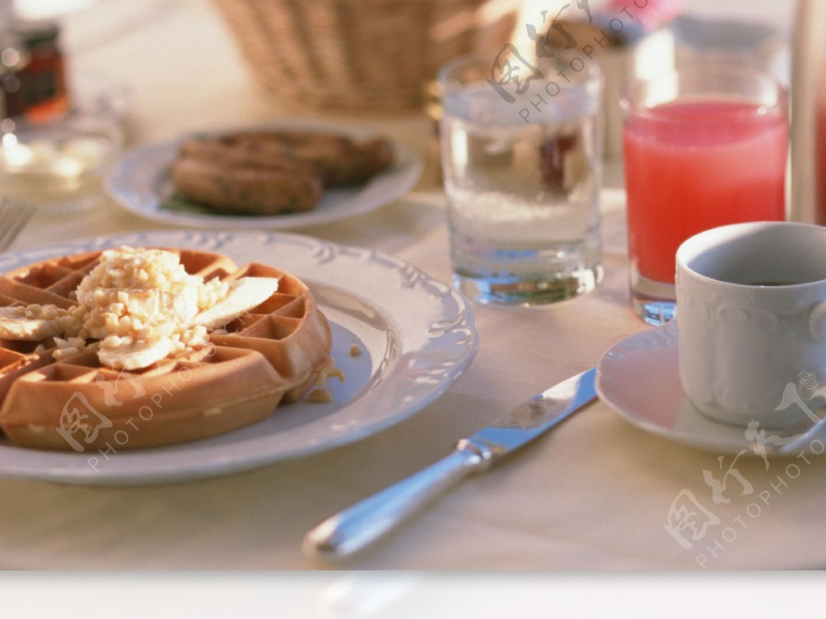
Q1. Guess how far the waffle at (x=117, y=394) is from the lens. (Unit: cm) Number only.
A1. 93

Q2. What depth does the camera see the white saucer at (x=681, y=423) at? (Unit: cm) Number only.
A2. 95

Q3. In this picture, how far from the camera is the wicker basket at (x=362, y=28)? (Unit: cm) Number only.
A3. 142

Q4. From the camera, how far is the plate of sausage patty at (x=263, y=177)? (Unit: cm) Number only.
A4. 124

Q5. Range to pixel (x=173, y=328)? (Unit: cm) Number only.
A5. 99

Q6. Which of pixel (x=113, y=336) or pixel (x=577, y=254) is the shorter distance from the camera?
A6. pixel (x=113, y=336)

